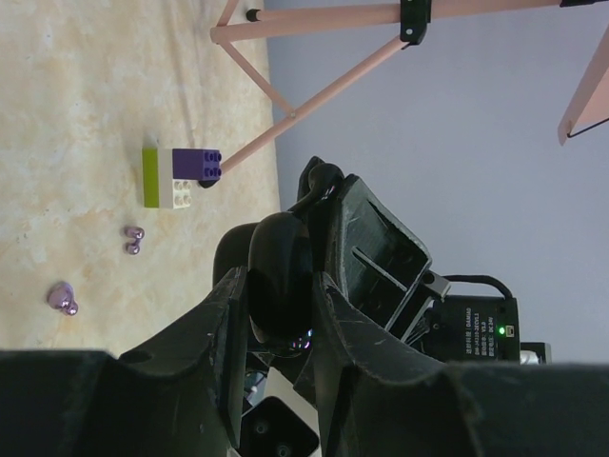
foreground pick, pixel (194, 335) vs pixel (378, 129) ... Pixel (194, 335)
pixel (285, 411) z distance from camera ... 0.241 m
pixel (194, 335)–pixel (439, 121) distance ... 0.771 m
